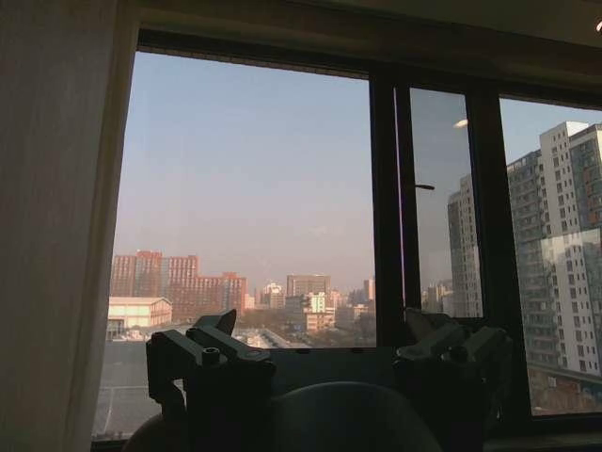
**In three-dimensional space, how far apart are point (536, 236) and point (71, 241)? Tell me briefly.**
Best guess: 154 centimetres.

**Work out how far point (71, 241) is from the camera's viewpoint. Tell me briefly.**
Maybe 89 centimetres.

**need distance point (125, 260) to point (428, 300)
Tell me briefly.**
Looks like 101 centimetres.

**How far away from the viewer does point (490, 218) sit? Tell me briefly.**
140 centimetres or so.

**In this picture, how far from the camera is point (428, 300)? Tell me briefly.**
Somewhere near 131 centimetres.

